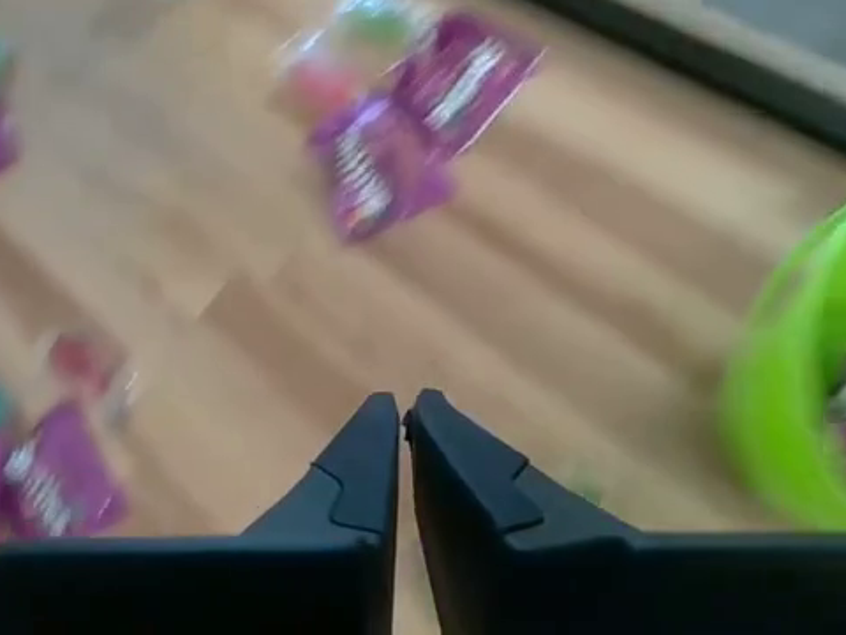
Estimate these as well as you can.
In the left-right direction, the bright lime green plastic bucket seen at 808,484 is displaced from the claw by 13 cm right.
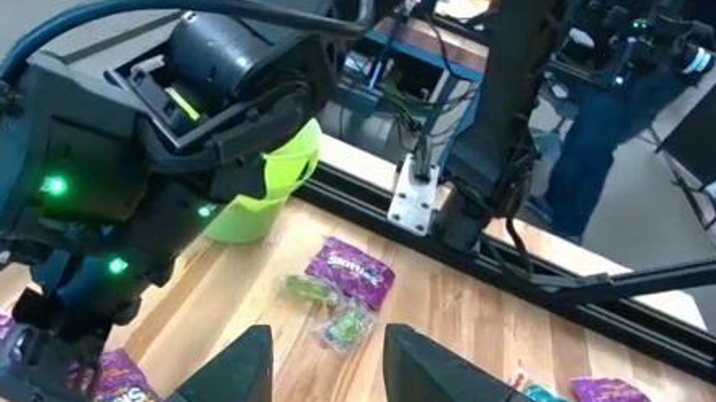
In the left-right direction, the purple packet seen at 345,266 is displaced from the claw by 5 cm right.
